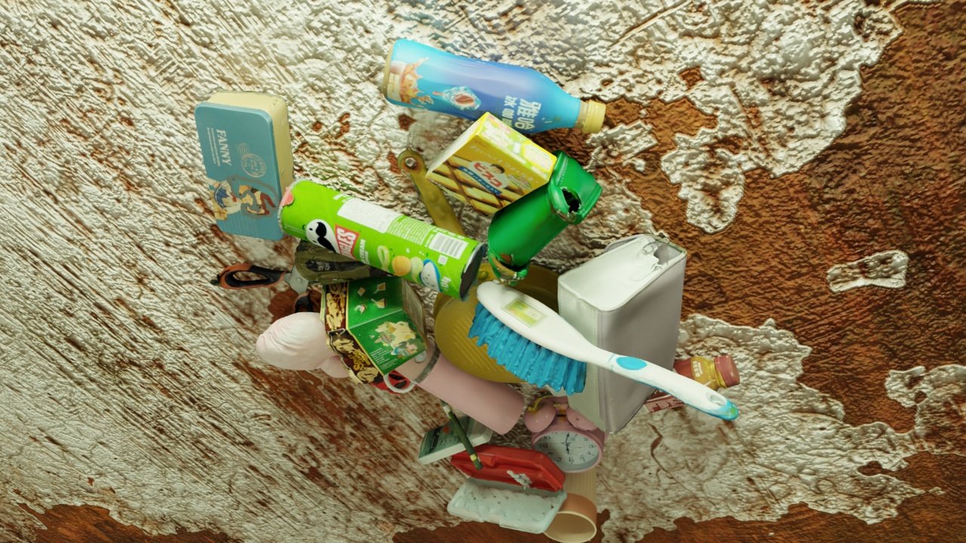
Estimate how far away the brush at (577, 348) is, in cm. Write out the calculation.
Edges: (477, 287), (734, 418)
Physical size across the view ≈ 30.3 cm
Size in pixels = sqrt((734 - 477)^2 + (418 - 287)^2) = 288 px
Focal length ≈ 690 px
Depth = focal length * physical size / size in pixels = 690 * 30.3 / 288 = 72.6 cm
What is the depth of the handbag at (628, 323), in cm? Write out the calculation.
Edges: (630, 236), (610, 432)
Physical size across the view ≈ 23.3 cm
Size in pixels = sqrt((630 - 610)^2 + (432 - 236)^2) = 197 px
Depth = focal length * physical size / size in pixels = 690 * 23.3 / 197 = 81.6 cm
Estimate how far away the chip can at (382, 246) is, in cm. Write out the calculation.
Edges: (280, 201), (478, 272)
Physical size across the view ≈ 23.8 cm
Size in pixels = sqrt((478 - 280)^2 + (272 - 201)^2) = 210 px
Depth = focal length * physical size / size in pixels = 690 * 23.8 / 210 = 78.2 cm
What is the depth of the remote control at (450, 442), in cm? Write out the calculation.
Edges: (418, 459), (493, 432)
Physical size across the view ≈ 12.1 cm
Size in pixels = sqrt((493 - 418)^2 + (459 - 432)^2) = 80 px
Depth = focal length * physical size / size in pixels = 690 * 12.1 / 80 = 104.4 cm
